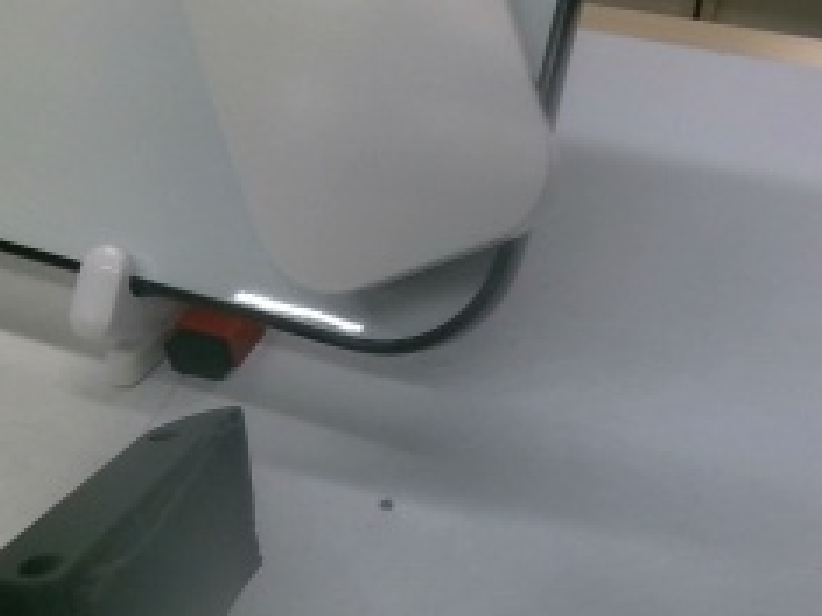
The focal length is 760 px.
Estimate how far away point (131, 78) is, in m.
0.183
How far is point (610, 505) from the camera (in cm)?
17.5
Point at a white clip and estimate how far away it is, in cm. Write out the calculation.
Location: (124, 323)
Edges: (78, 280), (159, 356)
Apparent span = √((159 − 78)² + (356 − 280)²) = 111 px
Actual span ≈ 2.7 cm
Depth = focal length × actual span / apparent span = 760 × 2.7 / 111 = 18.5 cm
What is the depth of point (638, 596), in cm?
15.9
